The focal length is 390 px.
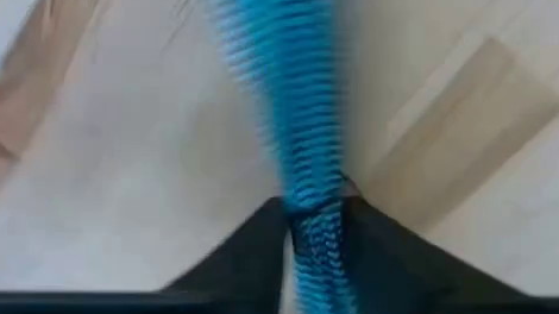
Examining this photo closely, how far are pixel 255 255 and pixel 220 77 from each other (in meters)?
0.04

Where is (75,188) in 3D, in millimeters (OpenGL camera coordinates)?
(-46, -7, -87)

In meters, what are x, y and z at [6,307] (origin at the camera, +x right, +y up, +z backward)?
(-0.024, -0.013, -0.034)

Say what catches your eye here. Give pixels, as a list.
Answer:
- blue braided cable (280, 87)

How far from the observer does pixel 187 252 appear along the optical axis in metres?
0.09

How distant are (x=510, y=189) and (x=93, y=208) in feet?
0.32

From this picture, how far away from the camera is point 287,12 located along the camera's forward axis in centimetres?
7.6

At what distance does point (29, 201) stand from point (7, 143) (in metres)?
0.01

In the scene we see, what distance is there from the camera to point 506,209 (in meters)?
0.09

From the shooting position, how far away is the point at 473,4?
0.08m

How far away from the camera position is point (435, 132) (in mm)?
86

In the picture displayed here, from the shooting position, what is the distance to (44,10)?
3.00 inches

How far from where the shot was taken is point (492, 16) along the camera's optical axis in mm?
79

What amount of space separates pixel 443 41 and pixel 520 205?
43mm

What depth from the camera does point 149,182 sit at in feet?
0.28
